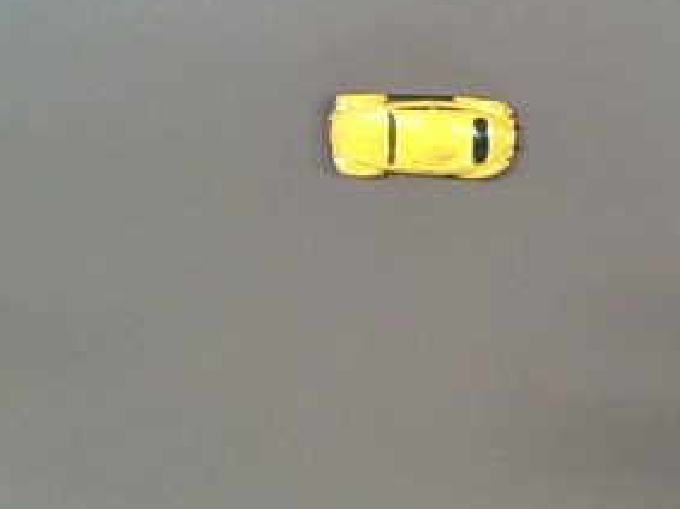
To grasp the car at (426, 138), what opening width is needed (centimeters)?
4.5
